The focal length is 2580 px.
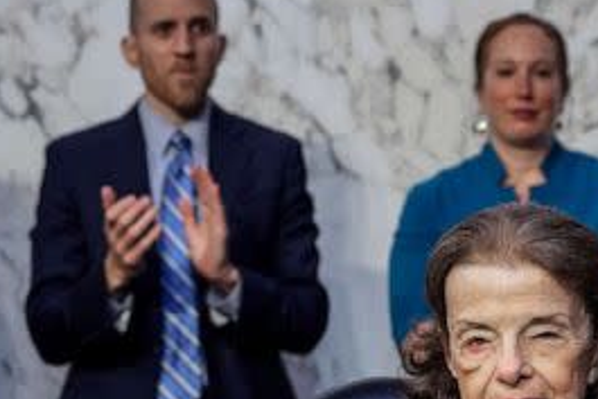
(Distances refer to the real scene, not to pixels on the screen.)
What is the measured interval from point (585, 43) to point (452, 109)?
15.4 inches

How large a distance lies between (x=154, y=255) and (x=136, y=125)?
38 centimetres

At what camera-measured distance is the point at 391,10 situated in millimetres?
6819

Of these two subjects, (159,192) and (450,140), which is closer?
(159,192)

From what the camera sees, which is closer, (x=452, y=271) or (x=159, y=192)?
(x=452, y=271)

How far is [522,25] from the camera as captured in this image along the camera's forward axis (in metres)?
5.74

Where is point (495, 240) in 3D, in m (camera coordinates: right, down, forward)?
(0.25, 0.05, 3.34)

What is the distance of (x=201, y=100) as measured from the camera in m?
5.65

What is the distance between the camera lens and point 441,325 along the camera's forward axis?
11.2 feet

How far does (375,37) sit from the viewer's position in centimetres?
683

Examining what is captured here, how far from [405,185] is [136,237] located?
5.98 ft

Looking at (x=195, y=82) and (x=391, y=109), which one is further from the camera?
(x=391, y=109)

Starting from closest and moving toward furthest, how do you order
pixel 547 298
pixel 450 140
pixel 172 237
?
pixel 547 298
pixel 172 237
pixel 450 140

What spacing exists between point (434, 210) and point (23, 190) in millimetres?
1566

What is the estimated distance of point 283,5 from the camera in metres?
6.82

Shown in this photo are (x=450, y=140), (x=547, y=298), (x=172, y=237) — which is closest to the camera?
(x=547, y=298)

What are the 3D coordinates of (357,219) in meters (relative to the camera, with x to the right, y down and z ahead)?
(0.15, 0.05, 6.79)

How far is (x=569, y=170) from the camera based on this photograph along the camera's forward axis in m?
5.60

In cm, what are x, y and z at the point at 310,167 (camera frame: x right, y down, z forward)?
(3, -8, 682)

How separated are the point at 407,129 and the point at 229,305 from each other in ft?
5.30

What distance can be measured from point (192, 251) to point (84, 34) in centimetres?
173

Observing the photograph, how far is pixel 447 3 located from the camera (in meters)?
6.80

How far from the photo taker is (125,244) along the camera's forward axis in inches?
200
